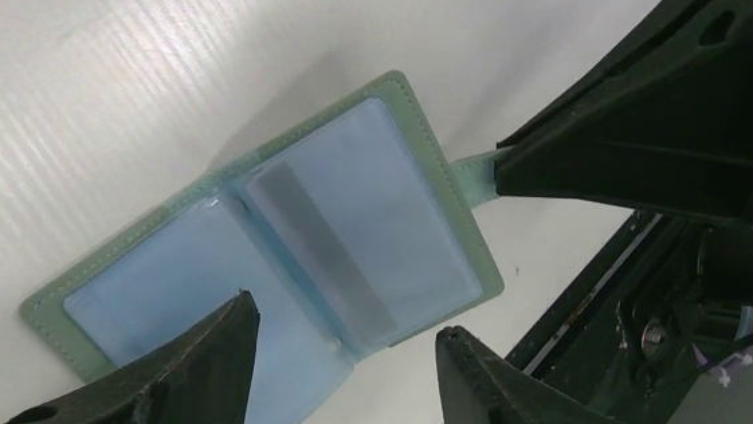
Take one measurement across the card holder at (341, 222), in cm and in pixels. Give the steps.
Real span ≈ 10.1 cm
Edges: (202, 180), (342, 380)
Span in the image = √((342 − 202)² + (380 − 180)²) = 244 px
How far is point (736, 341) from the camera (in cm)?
40.8
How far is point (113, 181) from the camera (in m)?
0.179
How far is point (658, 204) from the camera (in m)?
0.177
